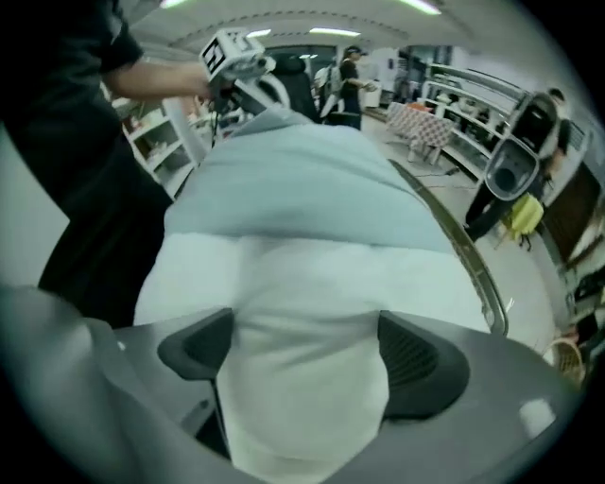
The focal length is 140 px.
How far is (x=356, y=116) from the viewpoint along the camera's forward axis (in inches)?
35.18

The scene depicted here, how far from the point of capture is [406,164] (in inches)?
66.22

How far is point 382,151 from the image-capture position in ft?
6.209

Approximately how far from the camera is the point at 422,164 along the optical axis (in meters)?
1.692

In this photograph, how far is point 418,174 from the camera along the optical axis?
152.6 cm
